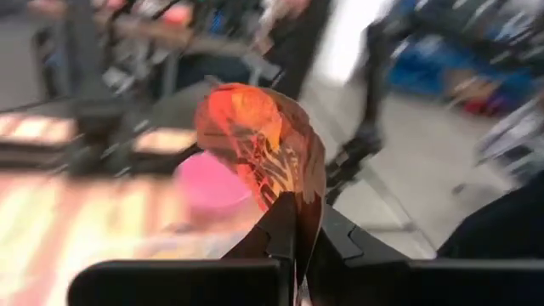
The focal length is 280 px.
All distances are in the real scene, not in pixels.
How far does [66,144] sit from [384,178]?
255.5 centimetres

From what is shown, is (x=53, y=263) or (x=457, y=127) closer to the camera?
(x=53, y=263)

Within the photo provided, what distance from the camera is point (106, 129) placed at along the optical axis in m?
0.508

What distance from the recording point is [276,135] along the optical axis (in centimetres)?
11.6

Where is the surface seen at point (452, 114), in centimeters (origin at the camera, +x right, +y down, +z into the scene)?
(281.0, -64.9, 428.4)

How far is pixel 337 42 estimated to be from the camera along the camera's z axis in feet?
11.697

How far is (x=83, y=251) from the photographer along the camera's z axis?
0.424 metres

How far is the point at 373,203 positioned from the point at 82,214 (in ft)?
7.039

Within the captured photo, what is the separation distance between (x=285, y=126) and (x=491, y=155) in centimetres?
389.9

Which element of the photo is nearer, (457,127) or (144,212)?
(144,212)

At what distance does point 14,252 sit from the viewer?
0.395 metres

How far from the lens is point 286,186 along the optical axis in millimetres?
113

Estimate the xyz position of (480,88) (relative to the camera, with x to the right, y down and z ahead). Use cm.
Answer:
(309.7, -100.0, 407.2)

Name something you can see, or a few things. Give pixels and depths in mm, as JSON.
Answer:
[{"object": "orange-red snack packet", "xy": [258, 139], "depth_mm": 125}, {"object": "pink bowl", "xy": [204, 184], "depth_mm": 564}]

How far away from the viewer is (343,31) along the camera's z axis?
348.8cm

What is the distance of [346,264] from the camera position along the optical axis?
56mm

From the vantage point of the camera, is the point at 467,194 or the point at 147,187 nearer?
the point at 147,187

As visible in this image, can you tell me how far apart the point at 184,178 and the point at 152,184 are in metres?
0.102
